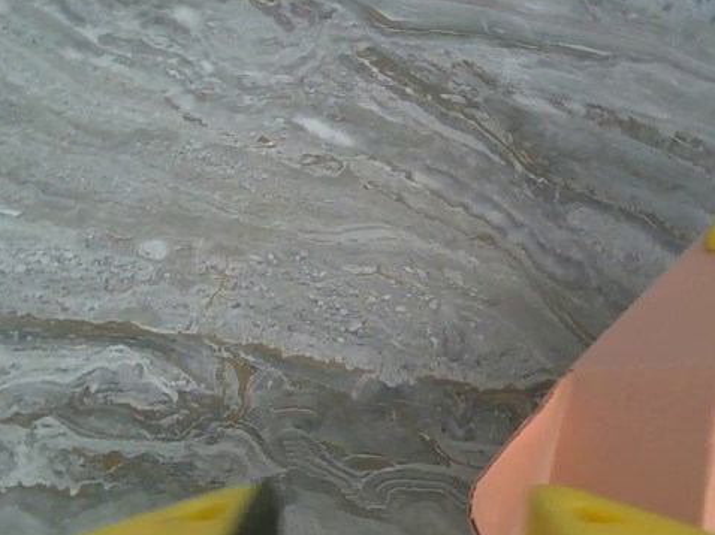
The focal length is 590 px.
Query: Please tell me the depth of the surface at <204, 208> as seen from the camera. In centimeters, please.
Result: 25.1 centimeters
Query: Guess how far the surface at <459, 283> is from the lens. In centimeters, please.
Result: 26.0 centimeters
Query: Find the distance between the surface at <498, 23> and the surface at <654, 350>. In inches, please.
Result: 14.9 inches
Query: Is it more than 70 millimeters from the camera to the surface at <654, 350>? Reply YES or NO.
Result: YES
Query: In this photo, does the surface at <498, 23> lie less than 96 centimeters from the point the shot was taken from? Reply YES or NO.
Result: YES
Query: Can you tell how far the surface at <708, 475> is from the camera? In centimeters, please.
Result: 10.3 centimeters
